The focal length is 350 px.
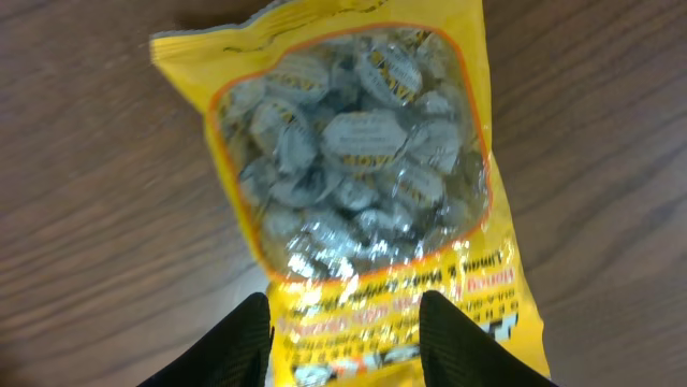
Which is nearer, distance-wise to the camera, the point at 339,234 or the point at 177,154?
the point at 339,234

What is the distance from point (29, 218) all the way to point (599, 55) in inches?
9.48

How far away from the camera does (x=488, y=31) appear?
0.432ft

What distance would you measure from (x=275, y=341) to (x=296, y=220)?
0.162ft

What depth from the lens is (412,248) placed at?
0.388 feet

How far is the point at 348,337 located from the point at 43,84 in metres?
0.15

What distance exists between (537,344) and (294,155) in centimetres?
12.7

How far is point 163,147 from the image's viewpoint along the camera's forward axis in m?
0.14

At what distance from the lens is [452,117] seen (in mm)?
113

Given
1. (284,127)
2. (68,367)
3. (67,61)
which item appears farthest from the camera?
(68,367)

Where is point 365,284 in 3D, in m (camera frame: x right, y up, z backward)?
(0.009, -0.032, -0.120)

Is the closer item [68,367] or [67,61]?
[67,61]

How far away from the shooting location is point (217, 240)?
0.15 metres

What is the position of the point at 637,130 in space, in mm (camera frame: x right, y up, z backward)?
(120, 25, -139)

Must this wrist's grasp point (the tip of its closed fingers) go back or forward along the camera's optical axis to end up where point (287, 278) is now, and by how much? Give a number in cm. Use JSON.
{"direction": "forward", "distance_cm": 2.5}

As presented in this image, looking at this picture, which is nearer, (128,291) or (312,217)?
(312,217)

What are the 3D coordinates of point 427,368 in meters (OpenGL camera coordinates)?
(0.022, -0.043, -0.085)

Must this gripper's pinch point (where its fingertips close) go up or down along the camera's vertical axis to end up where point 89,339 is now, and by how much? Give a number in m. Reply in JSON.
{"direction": "down", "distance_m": 0.033}

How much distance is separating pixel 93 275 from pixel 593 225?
0.714 ft

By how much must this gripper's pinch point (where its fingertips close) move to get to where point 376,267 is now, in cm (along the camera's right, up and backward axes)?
(1.2, 0.9, -2.4)

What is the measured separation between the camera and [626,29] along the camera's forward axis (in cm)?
13.2

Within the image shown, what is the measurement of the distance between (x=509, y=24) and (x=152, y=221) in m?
0.16

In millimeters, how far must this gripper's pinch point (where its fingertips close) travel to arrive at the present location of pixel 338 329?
35

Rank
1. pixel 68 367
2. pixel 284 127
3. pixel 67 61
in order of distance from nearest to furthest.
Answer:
pixel 284 127 < pixel 67 61 < pixel 68 367

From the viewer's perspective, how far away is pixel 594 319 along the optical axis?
157 millimetres

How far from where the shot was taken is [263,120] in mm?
110

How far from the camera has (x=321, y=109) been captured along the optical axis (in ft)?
0.36
